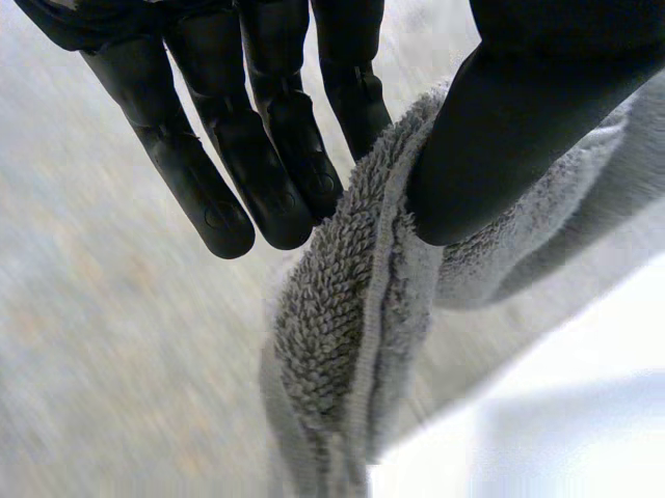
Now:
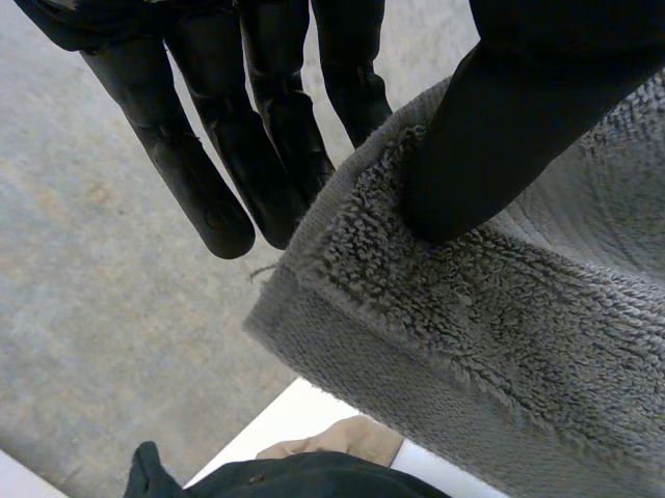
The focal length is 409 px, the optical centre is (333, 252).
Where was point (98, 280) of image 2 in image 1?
[112, 359]
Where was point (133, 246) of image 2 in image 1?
[157, 328]
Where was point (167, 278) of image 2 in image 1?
[184, 369]
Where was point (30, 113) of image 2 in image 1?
[93, 182]
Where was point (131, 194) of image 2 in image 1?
[168, 273]
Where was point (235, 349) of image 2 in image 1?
[241, 464]
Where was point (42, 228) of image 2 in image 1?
[71, 295]
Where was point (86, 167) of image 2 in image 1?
[131, 240]
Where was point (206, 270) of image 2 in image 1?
[227, 366]
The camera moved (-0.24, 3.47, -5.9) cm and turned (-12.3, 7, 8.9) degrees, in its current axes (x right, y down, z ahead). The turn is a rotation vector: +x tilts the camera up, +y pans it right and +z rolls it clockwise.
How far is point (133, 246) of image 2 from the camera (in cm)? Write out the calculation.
Same point in image 1: (157, 328)
Lens distortion: small
Without the rotation = (157, 328) rotated by (12.3, -7, -8.9) degrees = (107, 273)
Shift in y = 273 - 246 = 27 px
Pixels from centre = 273 - 252 = 21 px
Depth = (focal length * move down - pixels from centre * move ahead) / shift = (409 * 3.47 - 21 * (-5.9)) / 27 = (1419.23 - (-123.9)) / 27 = 1543.13 / 27 = 57.2 cm
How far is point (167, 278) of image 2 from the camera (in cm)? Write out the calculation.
Same point in image 1: (184, 369)
Lens distortion: small
Without the rotation = (184, 369) rotated by (12.3, -7, -8.9) degrees = (146, 307)
Shift in y = 307 - 278 = 29 px
Pixels from centre = 307 - 252 = 55 px
Depth = (focal length * move down - pixels from centre * move ahead) / shift = (409 * 3.47 - 55 * (-5.9)) / 29 = (1419.23 - (-324.5)) / 29 = 1743.73 / 29 = 60.1 cm
